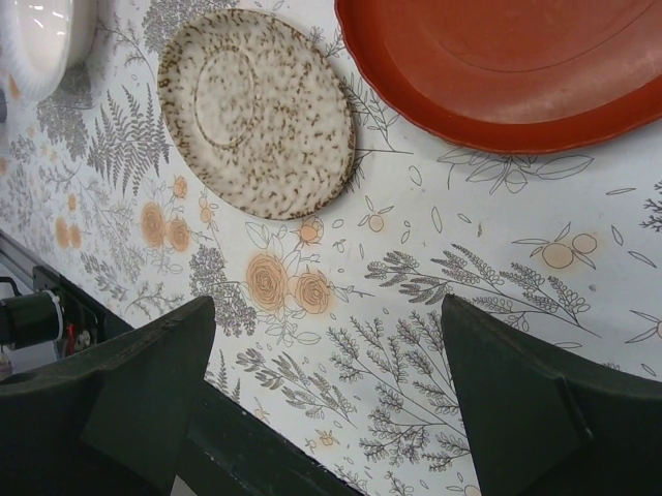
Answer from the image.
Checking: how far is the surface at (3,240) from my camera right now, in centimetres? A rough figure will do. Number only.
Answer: 65
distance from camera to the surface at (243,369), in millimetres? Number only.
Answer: 307
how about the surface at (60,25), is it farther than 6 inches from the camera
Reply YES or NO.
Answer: YES
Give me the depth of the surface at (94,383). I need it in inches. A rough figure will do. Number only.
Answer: 3
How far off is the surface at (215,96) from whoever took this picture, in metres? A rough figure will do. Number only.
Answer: 0.28
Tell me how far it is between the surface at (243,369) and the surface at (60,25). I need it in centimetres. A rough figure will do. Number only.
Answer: 39
